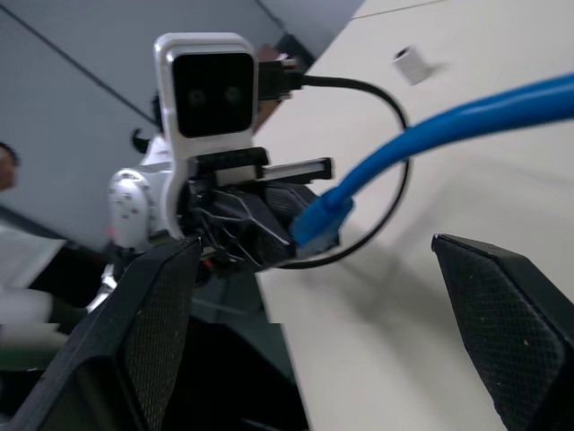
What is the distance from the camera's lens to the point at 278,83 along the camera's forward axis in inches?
7.58

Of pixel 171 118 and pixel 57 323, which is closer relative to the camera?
pixel 171 118

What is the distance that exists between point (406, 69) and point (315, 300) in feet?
0.840

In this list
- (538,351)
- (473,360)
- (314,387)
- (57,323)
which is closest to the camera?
(538,351)

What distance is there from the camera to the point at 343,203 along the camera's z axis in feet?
0.331

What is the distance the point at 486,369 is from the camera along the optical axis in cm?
7.6

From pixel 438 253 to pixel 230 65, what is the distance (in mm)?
123

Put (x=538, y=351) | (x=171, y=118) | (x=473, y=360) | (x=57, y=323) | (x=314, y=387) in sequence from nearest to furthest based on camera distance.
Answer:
(x=538, y=351) → (x=473, y=360) → (x=171, y=118) → (x=314, y=387) → (x=57, y=323)

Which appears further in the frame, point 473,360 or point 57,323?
point 57,323

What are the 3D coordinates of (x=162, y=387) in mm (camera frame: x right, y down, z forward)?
(-24, 35, 70)

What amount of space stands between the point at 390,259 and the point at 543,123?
21.2 centimetres

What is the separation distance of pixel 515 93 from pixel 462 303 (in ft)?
0.163

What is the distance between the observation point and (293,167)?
0.193m

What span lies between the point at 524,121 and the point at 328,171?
5.62 inches

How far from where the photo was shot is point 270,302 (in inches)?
13.65

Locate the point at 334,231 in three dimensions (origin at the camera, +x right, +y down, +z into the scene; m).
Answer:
(0.017, 0.005, 0.114)

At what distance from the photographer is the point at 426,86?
35.8cm

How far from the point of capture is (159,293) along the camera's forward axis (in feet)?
0.233

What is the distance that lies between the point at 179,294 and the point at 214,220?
0.253ft

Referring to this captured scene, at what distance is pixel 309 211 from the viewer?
0.362 ft

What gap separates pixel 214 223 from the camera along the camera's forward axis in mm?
159

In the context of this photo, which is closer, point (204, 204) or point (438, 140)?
point (438, 140)

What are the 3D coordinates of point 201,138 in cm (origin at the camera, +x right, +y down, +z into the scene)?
(-4.1, -3.8, 17.7)
